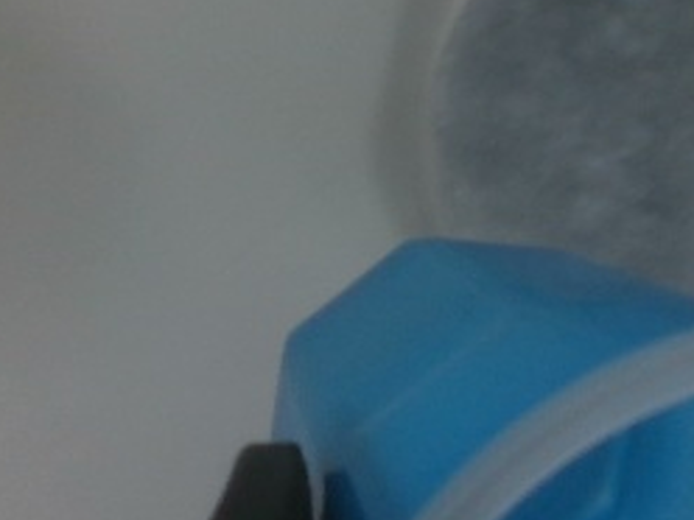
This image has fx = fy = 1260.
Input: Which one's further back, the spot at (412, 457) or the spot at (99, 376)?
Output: The spot at (99, 376).
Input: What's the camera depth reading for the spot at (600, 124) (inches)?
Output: ~8.3 in.
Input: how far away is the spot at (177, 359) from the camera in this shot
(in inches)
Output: ~7.9 in.
